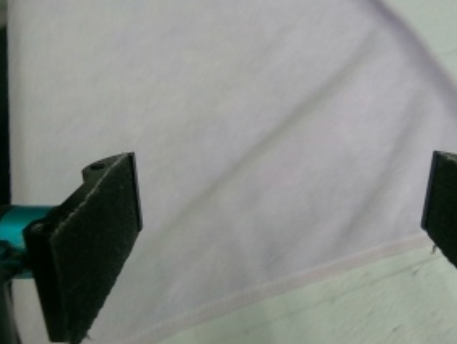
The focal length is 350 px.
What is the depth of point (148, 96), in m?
0.25
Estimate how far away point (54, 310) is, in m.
0.06
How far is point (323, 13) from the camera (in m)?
0.29
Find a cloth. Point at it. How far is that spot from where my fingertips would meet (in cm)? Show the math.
Where the fingertips would meet: pixel (272, 177), depth ≈ 11.2 cm
Cloth: pixel (243, 72), depth ≈ 25.8 cm
Ahead = object depth - fingertip depth = 25.8 - 11.2 = 14.6 cm
Right of the fingertips ≈ -0.9 cm
Down from the fingertips ≈ -6.8 cm
Total distance = sqrt(ahead^2 + right^2 + down^2) = sqrt(14.6^2 + (-0.9)^2 + (-6.8)^2) = 16.1 cm
